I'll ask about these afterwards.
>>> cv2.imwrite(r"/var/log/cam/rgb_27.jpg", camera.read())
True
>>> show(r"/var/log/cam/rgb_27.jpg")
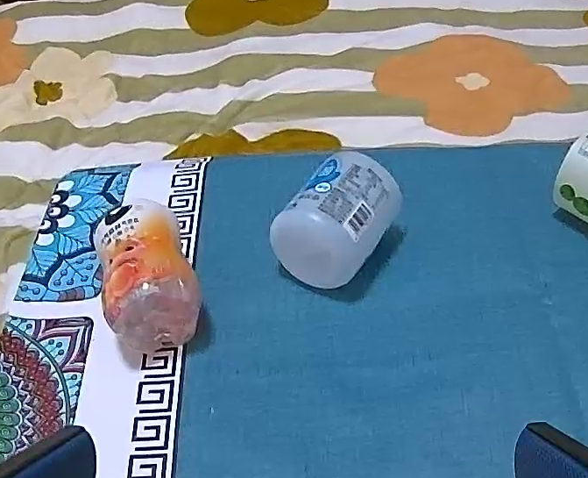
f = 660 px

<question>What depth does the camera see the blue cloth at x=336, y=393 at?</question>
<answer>36.2 cm</answer>
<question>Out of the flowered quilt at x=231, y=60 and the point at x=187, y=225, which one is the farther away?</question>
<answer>the flowered quilt at x=231, y=60</answer>
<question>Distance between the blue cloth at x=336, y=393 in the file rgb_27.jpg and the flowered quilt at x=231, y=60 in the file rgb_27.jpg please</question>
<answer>78.7 cm</answer>
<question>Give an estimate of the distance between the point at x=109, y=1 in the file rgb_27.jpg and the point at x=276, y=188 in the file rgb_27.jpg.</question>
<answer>92.2 cm</answer>
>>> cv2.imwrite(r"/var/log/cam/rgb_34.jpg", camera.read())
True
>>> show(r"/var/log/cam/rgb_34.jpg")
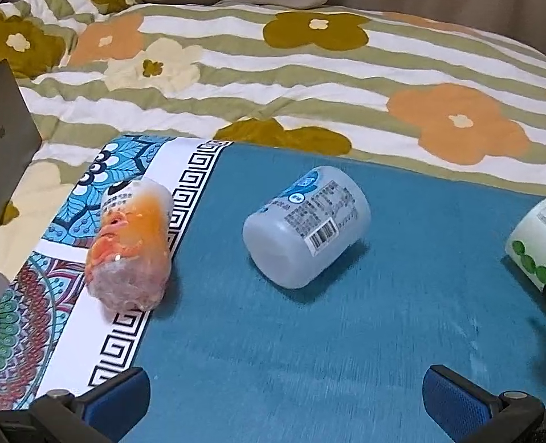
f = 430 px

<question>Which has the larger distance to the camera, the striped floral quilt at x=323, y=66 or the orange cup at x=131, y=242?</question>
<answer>the striped floral quilt</answer>
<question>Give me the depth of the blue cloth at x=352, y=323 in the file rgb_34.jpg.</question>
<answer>28.2 cm</answer>
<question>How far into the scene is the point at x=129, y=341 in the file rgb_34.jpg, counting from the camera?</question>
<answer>27.4 cm</answer>
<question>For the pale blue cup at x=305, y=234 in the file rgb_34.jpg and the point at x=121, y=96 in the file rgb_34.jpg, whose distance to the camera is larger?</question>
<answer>the point at x=121, y=96 in the file rgb_34.jpg</answer>
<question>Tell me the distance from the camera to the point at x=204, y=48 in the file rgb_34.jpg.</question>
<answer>98.6 cm</answer>
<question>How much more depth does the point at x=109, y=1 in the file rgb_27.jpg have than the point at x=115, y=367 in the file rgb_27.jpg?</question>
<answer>83.9 cm</answer>
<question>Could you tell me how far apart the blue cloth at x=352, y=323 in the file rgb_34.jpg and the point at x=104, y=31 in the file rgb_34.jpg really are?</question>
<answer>117.9 cm</answer>
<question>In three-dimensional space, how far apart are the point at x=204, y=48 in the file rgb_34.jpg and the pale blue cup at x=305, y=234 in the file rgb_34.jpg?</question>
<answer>86.7 cm</answer>
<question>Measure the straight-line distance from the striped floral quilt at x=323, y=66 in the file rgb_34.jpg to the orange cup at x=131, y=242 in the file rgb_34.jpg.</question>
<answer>75.3 cm</answer>
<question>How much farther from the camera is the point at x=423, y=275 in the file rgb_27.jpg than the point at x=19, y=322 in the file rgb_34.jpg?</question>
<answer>14.4 cm</answer>
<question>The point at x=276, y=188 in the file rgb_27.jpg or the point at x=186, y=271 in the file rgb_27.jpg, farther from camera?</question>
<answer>the point at x=276, y=188 in the file rgb_27.jpg</answer>
